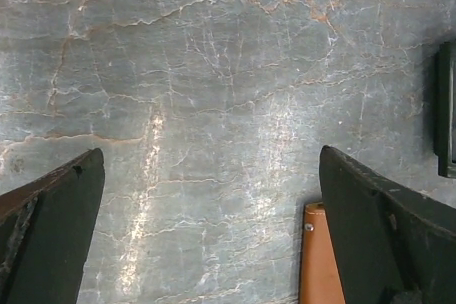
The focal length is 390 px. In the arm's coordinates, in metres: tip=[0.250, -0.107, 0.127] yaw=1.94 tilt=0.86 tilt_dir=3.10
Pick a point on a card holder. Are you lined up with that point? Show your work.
Card holder: pixel (322, 268)
Where the gripper would land if it went straight down: (137, 123)
Gap right in the picture ≈ 0.148 m
Gap up in the picture ≈ -0.128 m
Picture right, in the arm's axes = (cos(yaw), sin(yaw)) = (cos(1.94), sin(1.94)) = (-0.361, 0.933)
Picture up, in the arm's axes = (-sin(yaw), cos(yaw)) = (-0.933, -0.361)
Move = gap right × picture right + gap up × picture up = 0.148 × (-0.361, 0.933) + (-0.128) × (-0.933, -0.361) = (0.066, 0.184) m
Target = tip + move = (0.250, -0.107) + (0.066, 0.184) = (0.316, 0.077) m
Length of the move = √(0.066² + 0.184²) = 0.195 m
Lined up (within 0.02 m)? 0.195 ≥ 0.02, so no
